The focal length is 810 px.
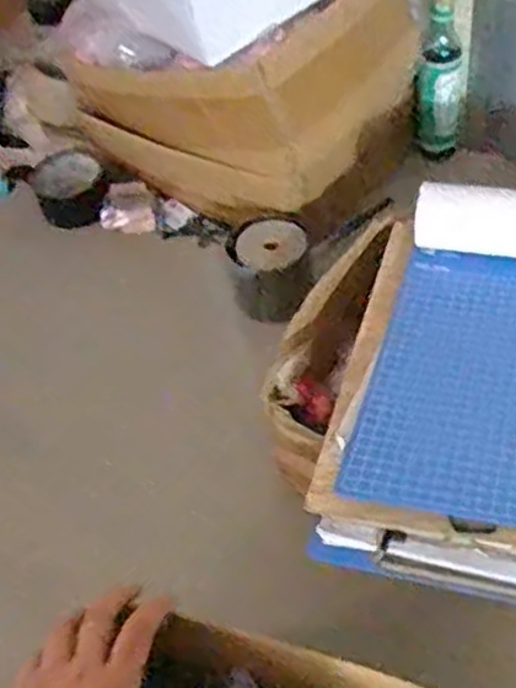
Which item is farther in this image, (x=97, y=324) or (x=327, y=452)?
(x=97, y=324)

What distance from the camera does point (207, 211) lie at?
1.045 meters

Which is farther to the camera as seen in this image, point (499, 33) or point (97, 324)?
point (97, 324)

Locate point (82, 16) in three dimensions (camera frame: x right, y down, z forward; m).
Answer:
(-0.218, -0.410, 1.097)

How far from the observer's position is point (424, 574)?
1.791 feet

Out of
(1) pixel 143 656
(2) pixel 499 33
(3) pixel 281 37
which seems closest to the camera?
(1) pixel 143 656

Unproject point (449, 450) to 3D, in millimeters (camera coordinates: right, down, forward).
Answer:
(136, 76, 565)

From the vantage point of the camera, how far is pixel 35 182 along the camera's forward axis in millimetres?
1117

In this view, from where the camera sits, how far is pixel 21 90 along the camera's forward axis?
3.955 feet

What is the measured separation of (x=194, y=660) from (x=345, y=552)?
0.411 feet

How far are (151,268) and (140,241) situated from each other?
0.121 feet

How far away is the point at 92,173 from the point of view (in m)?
1.067

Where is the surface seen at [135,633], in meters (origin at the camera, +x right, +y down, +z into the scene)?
(-0.079, 0.189, 0.524)

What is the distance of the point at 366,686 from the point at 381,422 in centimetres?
18.4

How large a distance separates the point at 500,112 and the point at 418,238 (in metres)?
0.376

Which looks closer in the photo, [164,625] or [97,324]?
[164,625]

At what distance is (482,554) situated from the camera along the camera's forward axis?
540mm

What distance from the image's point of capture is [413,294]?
0.690m

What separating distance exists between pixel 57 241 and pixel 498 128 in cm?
59.6

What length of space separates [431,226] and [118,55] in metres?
0.414

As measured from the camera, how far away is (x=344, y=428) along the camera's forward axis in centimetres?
58.9

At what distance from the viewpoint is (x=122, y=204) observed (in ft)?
3.469

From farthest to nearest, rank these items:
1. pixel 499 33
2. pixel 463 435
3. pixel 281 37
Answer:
pixel 499 33 > pixel 281 37 > pixel 463 435
